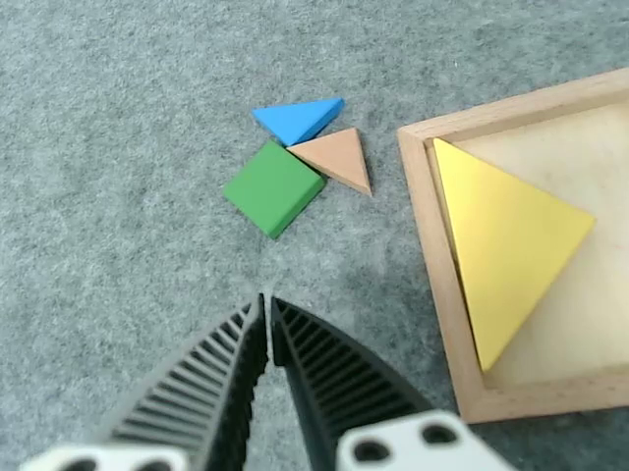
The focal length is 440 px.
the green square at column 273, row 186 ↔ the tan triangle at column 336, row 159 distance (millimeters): 31
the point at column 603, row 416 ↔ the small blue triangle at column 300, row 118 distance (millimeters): 168
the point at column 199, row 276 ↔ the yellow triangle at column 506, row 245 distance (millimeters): 131
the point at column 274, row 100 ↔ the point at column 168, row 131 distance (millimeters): 62
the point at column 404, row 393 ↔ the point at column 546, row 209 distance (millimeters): 113
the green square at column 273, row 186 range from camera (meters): 0.201
